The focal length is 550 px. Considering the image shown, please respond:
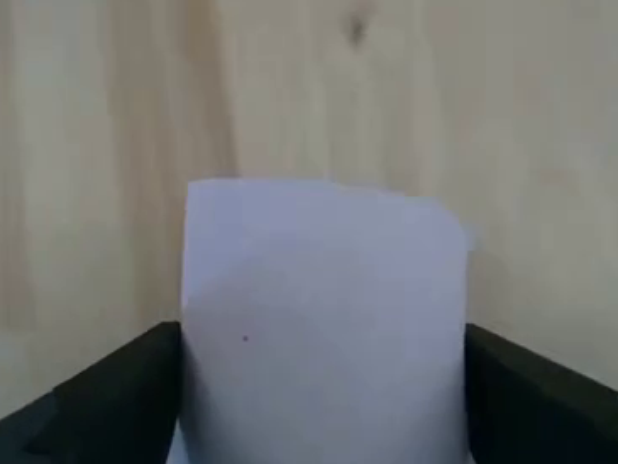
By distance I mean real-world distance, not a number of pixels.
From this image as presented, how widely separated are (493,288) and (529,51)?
0.051m

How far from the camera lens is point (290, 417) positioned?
7.8cm

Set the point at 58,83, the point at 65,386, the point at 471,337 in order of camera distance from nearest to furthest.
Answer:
the point at 65,386 → the point at 471,337 → the point at 58,83

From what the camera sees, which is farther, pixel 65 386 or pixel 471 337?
pixel 471 337

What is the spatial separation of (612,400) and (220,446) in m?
0.054

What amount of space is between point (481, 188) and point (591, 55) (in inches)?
1.48

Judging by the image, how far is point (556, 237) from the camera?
0.381 ft

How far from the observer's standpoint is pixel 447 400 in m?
0.086

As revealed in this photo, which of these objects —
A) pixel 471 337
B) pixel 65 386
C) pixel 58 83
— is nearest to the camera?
pixel 65 386

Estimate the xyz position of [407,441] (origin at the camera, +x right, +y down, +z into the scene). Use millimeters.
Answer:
(14, 30, 80)

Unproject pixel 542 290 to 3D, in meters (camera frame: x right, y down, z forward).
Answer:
(0.047, 0.012, 0.114)

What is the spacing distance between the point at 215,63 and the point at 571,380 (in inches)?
3.58

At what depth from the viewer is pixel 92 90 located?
0.119 metres

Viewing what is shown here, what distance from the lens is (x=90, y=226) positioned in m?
0.114

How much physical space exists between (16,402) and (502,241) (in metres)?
0.106

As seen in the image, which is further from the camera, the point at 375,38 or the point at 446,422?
the point at 375,38

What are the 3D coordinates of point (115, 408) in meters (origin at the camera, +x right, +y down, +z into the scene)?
(-0.025, 0.023, 0.069)

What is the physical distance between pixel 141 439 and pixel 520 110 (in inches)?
3.86

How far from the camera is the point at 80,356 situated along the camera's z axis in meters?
0.110

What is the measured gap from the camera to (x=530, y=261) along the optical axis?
0.115 m

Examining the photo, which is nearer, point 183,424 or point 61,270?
point 183,424

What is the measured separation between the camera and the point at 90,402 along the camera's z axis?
0.069 meters

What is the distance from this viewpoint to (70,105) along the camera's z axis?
0.118 metres
